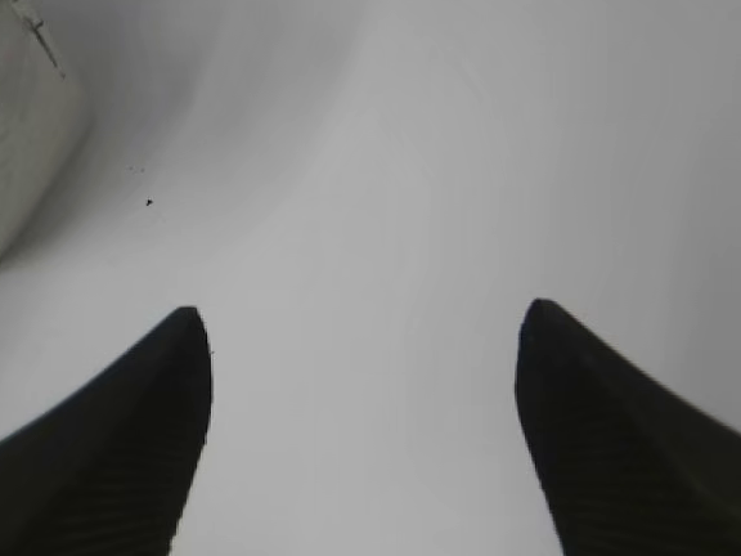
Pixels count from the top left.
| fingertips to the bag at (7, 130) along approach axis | 0.16 m |
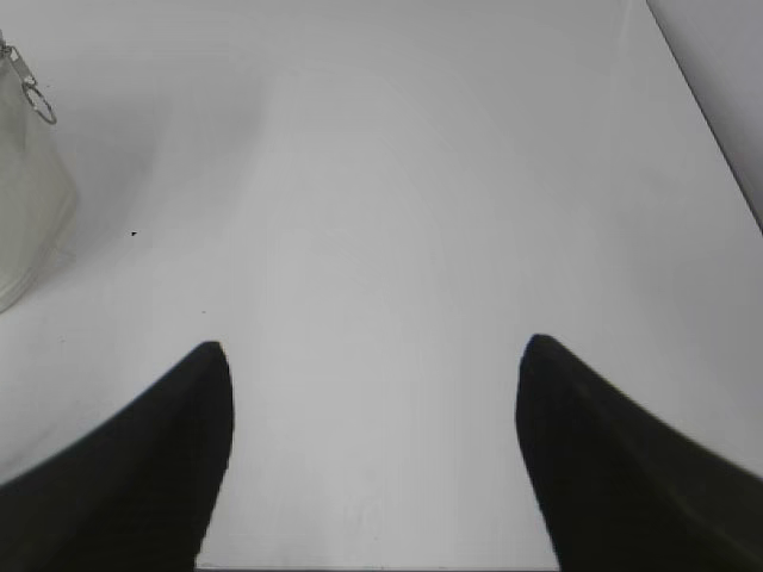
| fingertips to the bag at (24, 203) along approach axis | 0.25 m |
